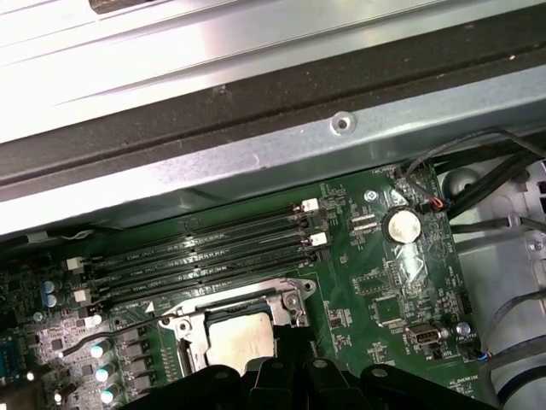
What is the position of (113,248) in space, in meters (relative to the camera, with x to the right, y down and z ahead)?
(-0.104, 0.026, 0.219)

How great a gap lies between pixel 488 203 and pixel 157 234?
224 millimetres

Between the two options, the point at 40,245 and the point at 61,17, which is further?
the point at 61,17

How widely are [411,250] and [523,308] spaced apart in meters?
0.089

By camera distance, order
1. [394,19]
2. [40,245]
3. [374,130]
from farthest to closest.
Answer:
[394,19], [40,245], [374,130]

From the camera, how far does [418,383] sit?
0.100 metres

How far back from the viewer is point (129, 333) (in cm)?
21.1

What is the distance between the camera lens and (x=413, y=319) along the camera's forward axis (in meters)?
0.211

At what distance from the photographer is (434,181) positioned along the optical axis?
0.213 m

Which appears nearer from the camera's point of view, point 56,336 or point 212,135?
point 212,135

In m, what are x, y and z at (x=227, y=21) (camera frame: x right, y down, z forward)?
(-0.033, -0.137, 0.245)

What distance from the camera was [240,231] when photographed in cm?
21.5

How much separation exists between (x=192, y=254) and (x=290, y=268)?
0.208 ft

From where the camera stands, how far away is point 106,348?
0.214 metres

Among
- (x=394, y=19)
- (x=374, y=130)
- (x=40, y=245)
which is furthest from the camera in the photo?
(x=394, y=19)

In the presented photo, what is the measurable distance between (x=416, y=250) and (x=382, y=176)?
5.2 cm

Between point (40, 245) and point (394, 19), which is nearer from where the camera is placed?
point (40, 245)

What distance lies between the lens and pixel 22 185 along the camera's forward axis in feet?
0.230

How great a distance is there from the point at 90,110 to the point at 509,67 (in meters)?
0.262

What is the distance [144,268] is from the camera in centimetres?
21.8

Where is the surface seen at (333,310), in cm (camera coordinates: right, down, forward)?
(3.9, 6.4, 21.3)

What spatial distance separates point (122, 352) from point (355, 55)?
0.737 ft

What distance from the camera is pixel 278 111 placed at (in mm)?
68
